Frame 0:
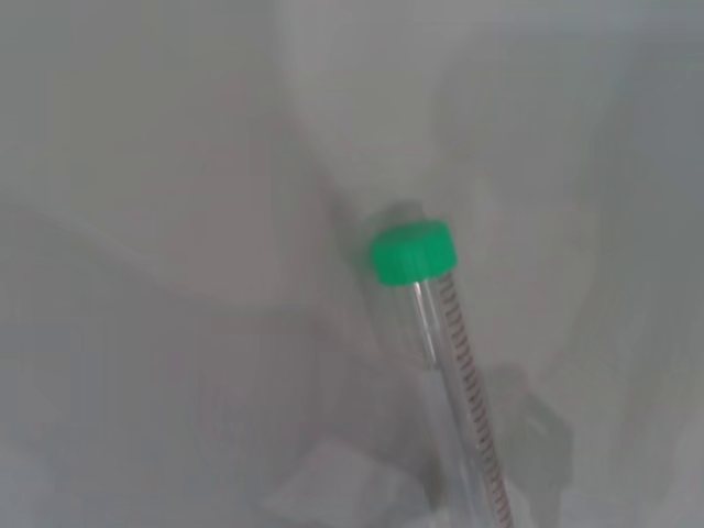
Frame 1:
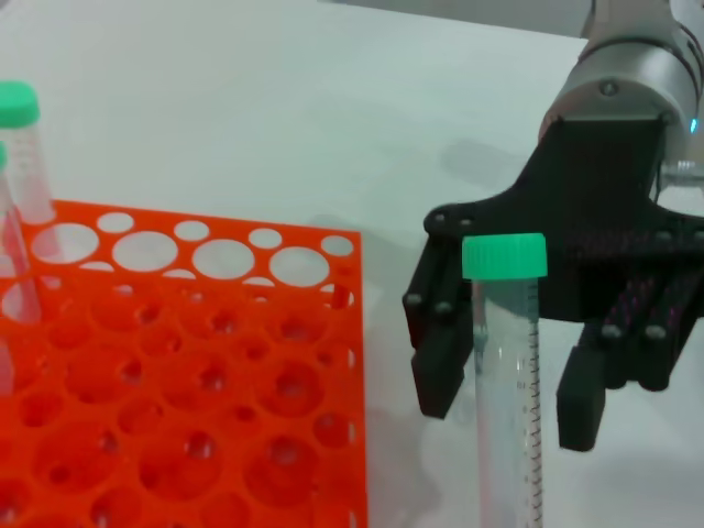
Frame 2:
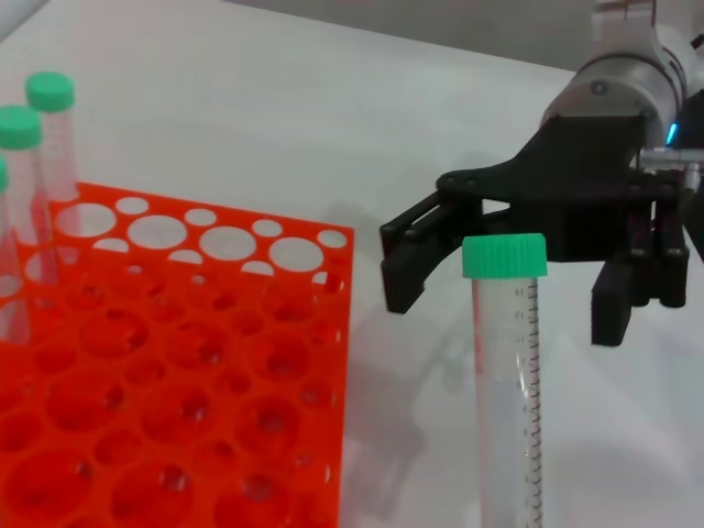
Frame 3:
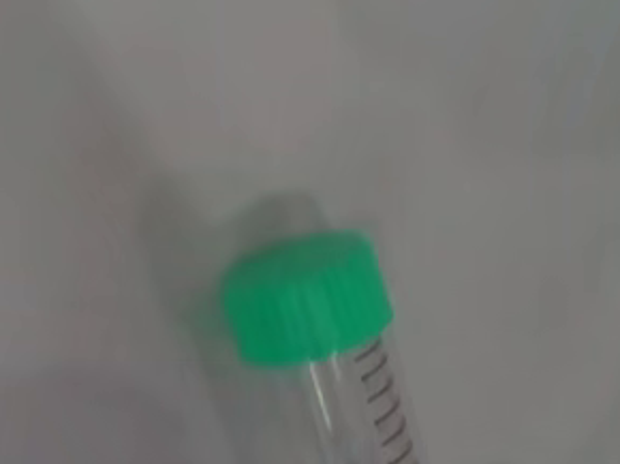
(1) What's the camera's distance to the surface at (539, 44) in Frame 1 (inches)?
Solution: 25.1
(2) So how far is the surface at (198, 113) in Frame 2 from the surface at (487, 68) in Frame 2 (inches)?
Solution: 12.2
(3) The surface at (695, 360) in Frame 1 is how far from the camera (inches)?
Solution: 14.2
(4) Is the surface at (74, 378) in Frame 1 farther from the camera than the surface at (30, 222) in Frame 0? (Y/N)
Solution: Y
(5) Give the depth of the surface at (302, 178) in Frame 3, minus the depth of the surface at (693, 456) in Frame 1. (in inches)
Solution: -5.9
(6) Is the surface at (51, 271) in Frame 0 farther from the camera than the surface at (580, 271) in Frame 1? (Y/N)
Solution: N
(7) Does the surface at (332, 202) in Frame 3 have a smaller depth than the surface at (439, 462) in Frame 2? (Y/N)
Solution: Y
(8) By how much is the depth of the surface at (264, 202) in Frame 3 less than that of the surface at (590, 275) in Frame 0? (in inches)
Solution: 1.2
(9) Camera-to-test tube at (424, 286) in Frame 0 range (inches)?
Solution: 6.2
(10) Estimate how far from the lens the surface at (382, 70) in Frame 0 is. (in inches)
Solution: 6.3
